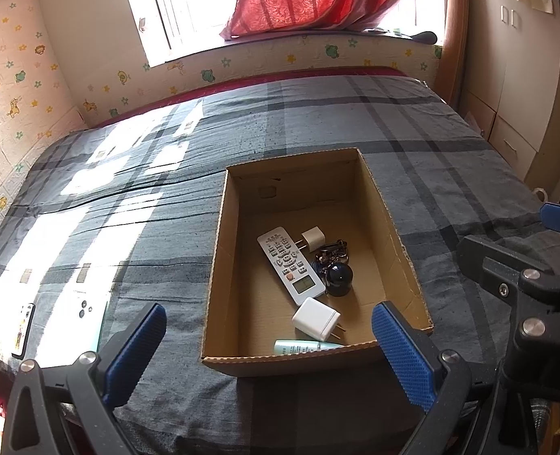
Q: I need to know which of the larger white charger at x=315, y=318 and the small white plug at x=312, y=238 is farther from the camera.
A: That's the small white plug.
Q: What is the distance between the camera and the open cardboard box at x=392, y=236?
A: Depth: 27.6 cm.
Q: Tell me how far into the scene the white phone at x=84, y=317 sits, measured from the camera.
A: The depth is 34.2 cm.
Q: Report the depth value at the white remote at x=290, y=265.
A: It's roughly 36.1 cm from the lens.
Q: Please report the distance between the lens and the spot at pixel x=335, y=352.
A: It's about 19.6 cm away.
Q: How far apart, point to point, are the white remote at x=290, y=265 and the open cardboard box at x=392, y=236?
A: The distance is about 15.3 cm.
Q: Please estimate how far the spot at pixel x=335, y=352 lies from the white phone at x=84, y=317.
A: Around 44.6 cm.
